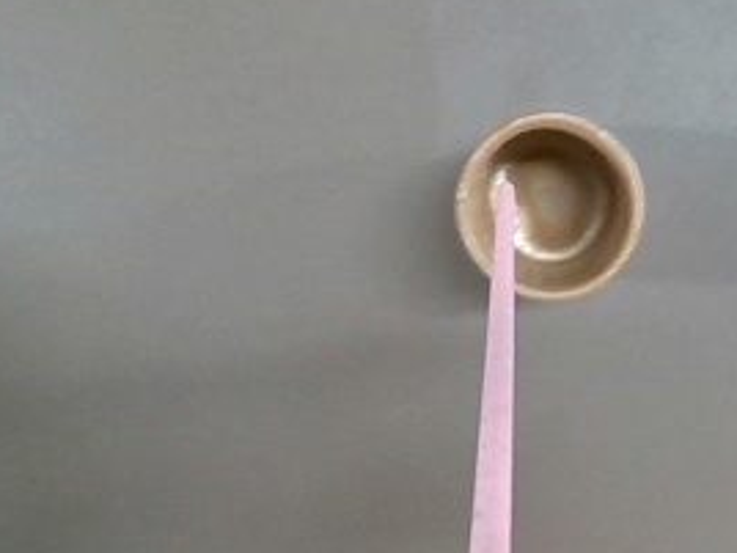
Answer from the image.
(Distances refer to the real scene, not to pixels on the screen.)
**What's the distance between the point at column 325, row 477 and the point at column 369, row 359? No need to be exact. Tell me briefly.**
Somewhere around 8cm.

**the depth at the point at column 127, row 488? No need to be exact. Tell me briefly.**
Roughly 65cm.

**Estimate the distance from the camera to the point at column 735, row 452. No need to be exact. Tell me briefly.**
The camera is 58cm from the point at column 735, row 452.

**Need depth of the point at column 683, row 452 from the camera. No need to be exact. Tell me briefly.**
Its depth is about 58cm.

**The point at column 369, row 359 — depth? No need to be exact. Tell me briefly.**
Looks like 61cm.

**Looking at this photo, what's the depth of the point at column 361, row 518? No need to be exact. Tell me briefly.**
Looks like 62cm.

